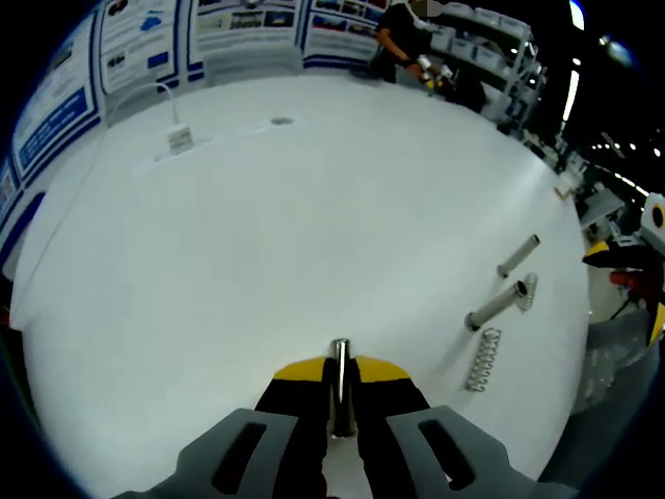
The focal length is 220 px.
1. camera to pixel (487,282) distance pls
Around 17.6 centimeters
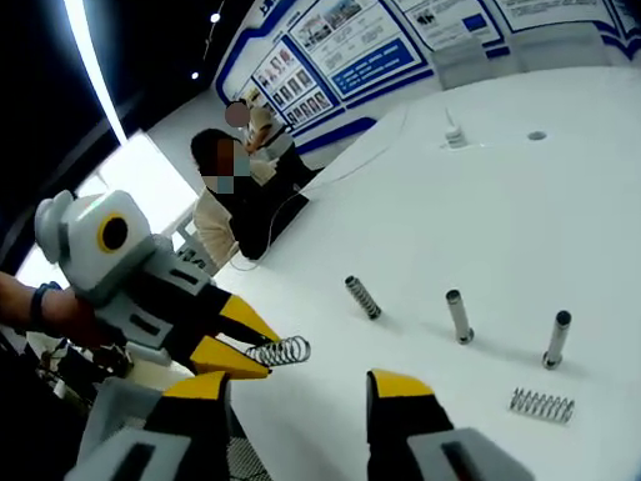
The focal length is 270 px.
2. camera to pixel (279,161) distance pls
Around 224.3 centimeters
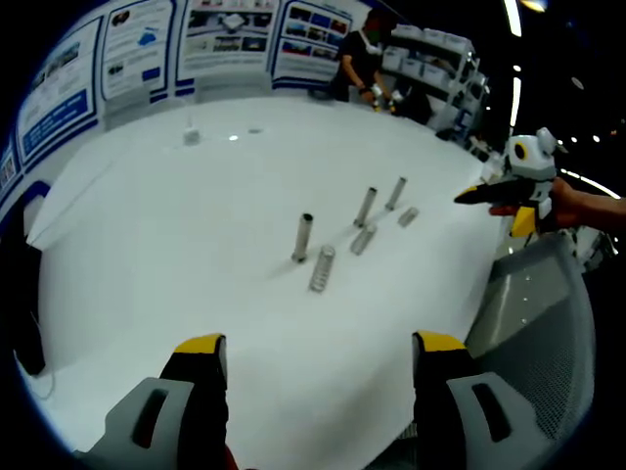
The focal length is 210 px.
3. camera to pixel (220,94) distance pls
Around 76.9 centimeters
